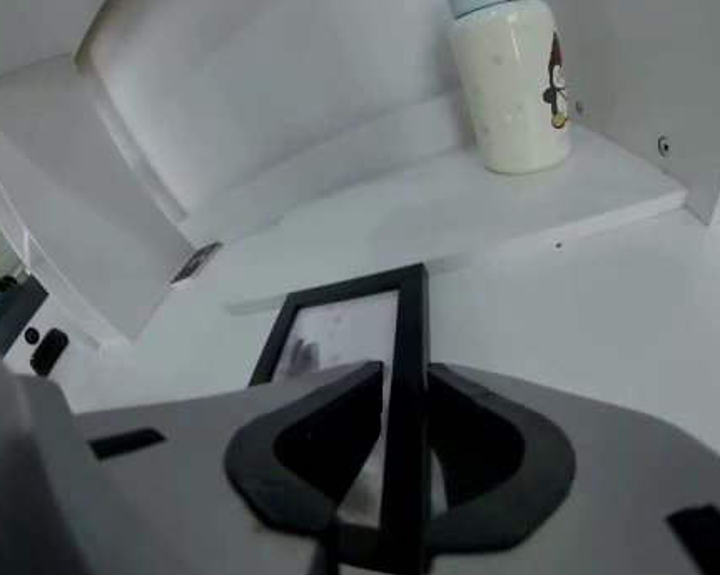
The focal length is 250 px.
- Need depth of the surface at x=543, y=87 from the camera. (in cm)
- around 11.4cm
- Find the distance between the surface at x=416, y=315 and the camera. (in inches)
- around 5.4in
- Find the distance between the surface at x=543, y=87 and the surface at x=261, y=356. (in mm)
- around 278mm
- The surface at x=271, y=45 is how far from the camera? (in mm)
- around 240mm
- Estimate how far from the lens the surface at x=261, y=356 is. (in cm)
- around 17.7cm
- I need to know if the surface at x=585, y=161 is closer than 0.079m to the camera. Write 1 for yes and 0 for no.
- 0
